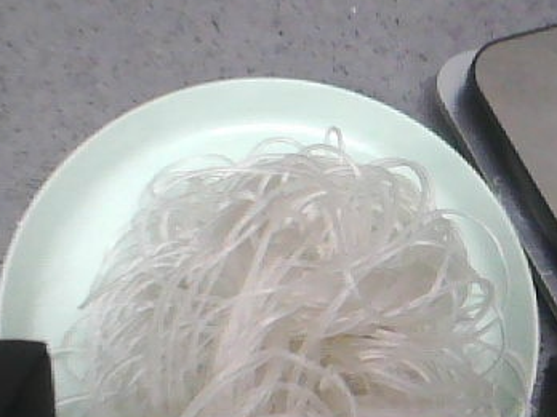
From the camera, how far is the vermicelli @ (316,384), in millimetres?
I'd estimate 212 millimetres.
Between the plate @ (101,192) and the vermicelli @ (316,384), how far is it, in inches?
Close to 4.9 inches.
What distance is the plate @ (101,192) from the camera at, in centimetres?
It's 29.4 centimetres away.
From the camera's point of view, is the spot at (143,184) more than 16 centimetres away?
Yes.
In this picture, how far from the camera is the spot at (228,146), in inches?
Somewhere near 12.2 inches.
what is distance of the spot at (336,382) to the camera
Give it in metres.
Maybe 0.210 metres.
